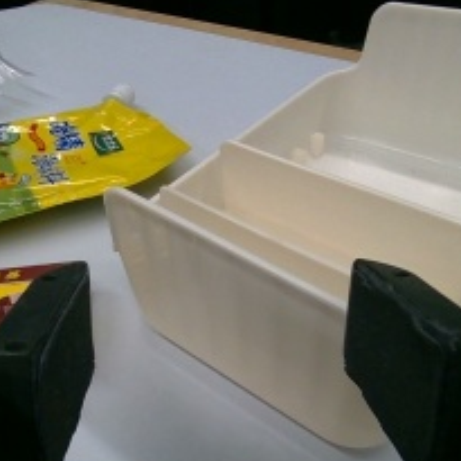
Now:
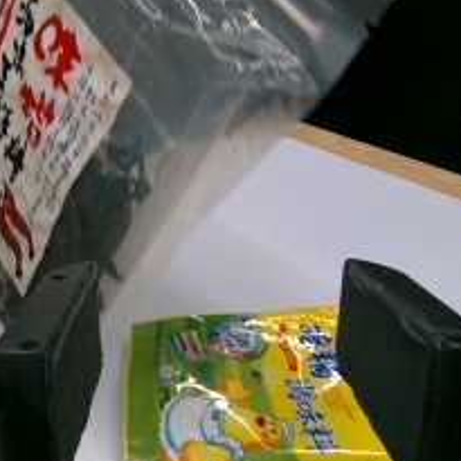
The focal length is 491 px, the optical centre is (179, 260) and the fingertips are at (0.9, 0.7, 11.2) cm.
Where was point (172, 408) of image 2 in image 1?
out of view
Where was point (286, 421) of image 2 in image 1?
[26, 174]
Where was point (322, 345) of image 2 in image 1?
[68, 131]
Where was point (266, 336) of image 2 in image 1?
[18, 131]
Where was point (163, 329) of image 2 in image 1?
out of view
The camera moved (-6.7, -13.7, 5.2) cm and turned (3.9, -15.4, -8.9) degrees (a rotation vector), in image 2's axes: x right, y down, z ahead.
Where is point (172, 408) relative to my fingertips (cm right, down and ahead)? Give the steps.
In image 1: out of view, so can't triangulate
Depth by eye ≈ 29.9 cm
Right of the camera = (x − centre x) × depth ÷ focal length = (172 − 179) × 29.9 ÷ 491 = -0.4 cm
Down from the camera = (y − centre y) × depth ÷ focal length = (408 − 260) × 29.9 ÷ 491 = 9.0 cm
From the fingertips = (right, down, depth) − fingertips = (-0.4, 9.0, 29.9) − (0.9, 0.7, 11.2) = (-1.3, 8.3, 18.7) cm
Between the fingers? no
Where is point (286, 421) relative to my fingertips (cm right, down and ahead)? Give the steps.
In image 1: (26, 174)
Lens distortion: small
With the camera's turn undone = (26, 174) rotated by (-3.9, 15.4, 8.9) degrees = (175, 200)
Parallax in y = 200 − 421 = -221 px
Pixels from centre = 200 − 260 = -60 px
Depth = (focal length × move down − pixels from centre × move ahead) ÷ parallax = (491 × (-13.7) − (-60) × 5.2) ÷ (-221) = (-6726.7 − (-312)) ÷ (-221) = -6414.7 ÷ (-221) = 29.0 cm
Right of the camera = (x − centre x) × depth ÷ focal length = (286 − 179) × 29.0 ÷ 491 = 6.3 cm
Down from the camera = (y − centre y) × depth ÷ focal length = (421 − 260) × 29.0 ÷ 491 = 9.5 cm
From the fingertips = (right, down, depth) − fingertips = (6.3, 9.5, 29.0) − (0.9, 0.7, 11.2) = (5.4, 8.8, 17.8) cm
Between the fingers? no
